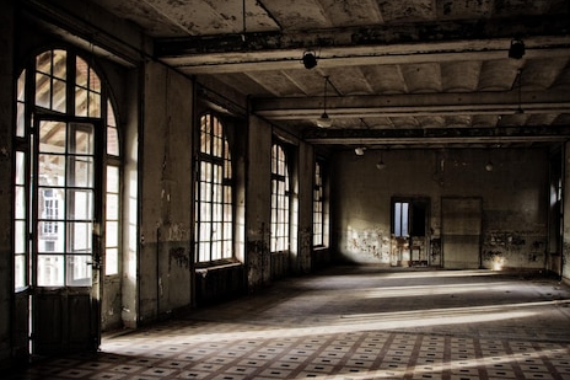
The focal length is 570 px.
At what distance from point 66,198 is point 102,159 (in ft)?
1.86

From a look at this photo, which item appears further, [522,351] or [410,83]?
[410,83]

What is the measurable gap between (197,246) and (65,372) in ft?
15.0

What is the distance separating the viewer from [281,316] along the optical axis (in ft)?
28.2

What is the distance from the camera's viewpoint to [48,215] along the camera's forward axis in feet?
19.7

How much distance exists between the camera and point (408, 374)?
538 centimetres

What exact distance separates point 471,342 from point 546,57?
3.77 metres

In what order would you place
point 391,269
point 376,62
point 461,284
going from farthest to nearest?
point 391,269, point 461,284, point 376,62

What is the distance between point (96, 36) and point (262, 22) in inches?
77.9

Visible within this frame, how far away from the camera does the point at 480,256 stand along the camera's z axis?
1772 cm

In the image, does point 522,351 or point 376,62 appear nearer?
point 522,351

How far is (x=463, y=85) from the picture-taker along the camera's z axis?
10295 mm

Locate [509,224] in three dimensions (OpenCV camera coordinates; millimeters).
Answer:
(6954, 1067, 17481)

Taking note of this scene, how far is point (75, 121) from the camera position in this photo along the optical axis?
604cm

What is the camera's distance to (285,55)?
7710 millimetres

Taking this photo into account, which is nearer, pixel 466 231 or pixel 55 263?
pixel 55 263

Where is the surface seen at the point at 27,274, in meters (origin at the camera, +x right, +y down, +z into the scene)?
(-2.58, 0.85, 5.74)

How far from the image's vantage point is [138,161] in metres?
7.52

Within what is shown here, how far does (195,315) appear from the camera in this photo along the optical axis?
860 centimetres

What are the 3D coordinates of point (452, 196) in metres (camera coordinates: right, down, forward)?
(5.28, 0.20, 17.82)

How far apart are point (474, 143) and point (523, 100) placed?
541 centimetres

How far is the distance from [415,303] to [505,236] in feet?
28.2

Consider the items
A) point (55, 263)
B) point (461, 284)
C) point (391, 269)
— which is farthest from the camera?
point (391, 269)
